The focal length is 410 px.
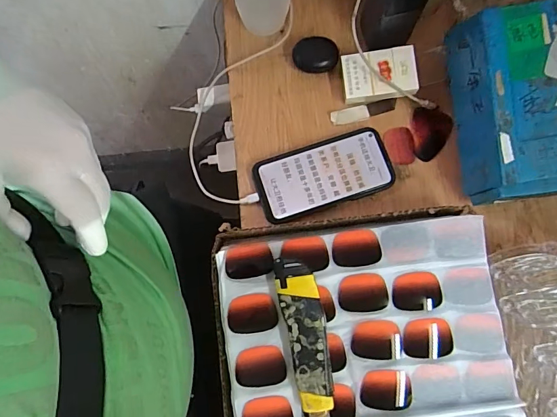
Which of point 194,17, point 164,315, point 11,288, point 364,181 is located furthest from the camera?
point 194,17

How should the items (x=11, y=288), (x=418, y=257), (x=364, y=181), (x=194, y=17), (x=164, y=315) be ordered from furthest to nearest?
(x=194, y=17) → (x=364, y=181) → (x=418, y=257) → (x=164, y=315) → (x=11, y=288)

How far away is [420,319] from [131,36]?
0.627 metres

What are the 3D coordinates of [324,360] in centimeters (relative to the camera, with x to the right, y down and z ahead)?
(4.3, 14.1, 37.8)

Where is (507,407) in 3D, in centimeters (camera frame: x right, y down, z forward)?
(21.4, 18.7, 38.2)

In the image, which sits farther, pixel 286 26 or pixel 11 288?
pixel 286 26

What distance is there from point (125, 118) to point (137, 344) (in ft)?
2.558

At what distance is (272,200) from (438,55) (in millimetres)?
290

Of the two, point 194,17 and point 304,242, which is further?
point 194,17

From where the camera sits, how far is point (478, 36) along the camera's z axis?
0.417m

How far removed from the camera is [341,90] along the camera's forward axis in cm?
53.0

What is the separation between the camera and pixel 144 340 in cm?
32.5

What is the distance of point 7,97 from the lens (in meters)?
0.267

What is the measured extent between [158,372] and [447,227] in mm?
301

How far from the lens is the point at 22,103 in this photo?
0.270 m

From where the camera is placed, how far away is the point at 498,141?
413mm

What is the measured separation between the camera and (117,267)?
34.2cm

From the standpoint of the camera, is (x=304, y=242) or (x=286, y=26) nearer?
(x=304, y=242)

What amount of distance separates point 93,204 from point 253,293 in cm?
18.1

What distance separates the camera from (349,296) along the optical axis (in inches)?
15.97

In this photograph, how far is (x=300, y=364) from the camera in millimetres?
381

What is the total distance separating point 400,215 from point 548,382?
0.236 meters

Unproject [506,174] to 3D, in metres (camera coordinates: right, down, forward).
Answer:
(0.232, -0.035, 0.415)
